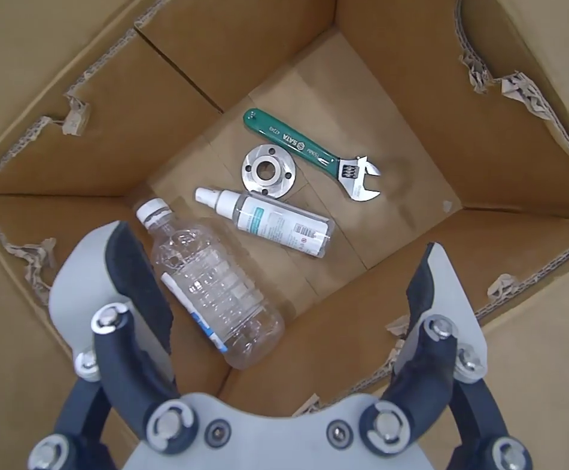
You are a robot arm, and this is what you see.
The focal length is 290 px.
What's the depth to the surface at <302, 32>? (Unit: mm)

255

I need to know which of the surface at <61, 353> and the green-handled wrench seen at <315, 151> is farther from the camera.

green-handled wrench seen at <315, 151>

Depth estimate for the round metal flange seen at <268, 170>, please. (Unit: mm)

302

Between the round metal flange seen at <268, 170> and the surface at <205, 64>, what's the distance? (Unit: mm)

118

Estimate the real-world distance between the green-handled wrench seen at <315, 151> and the small spray bottle seen at <268, 221>. (Unit: mm)

85

Order the surface at <179, 291> and the surface at <205, 64> by distance to the camera: which is closest?

surface at <205, 64>

